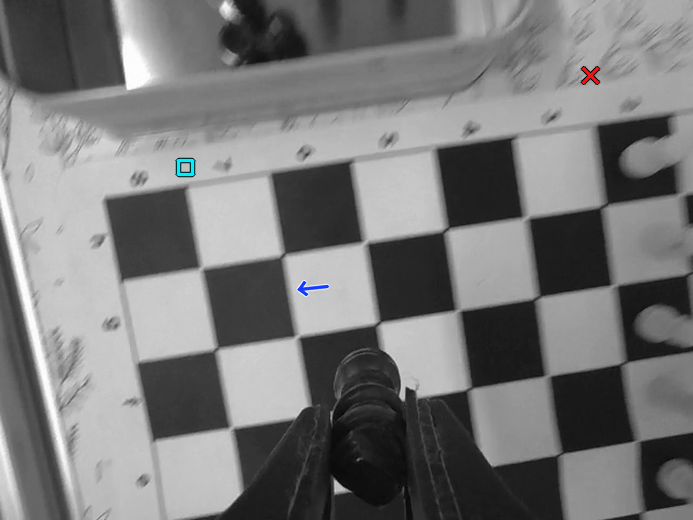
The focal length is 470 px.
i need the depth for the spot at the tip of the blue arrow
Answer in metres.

It's about 0.210 m away.

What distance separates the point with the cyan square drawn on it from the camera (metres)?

Roughly 0.208 m from the viewpoint.

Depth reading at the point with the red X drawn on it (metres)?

Close to 0.205 m.

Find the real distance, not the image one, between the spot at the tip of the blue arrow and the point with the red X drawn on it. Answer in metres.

The distance is about 0.163 m.

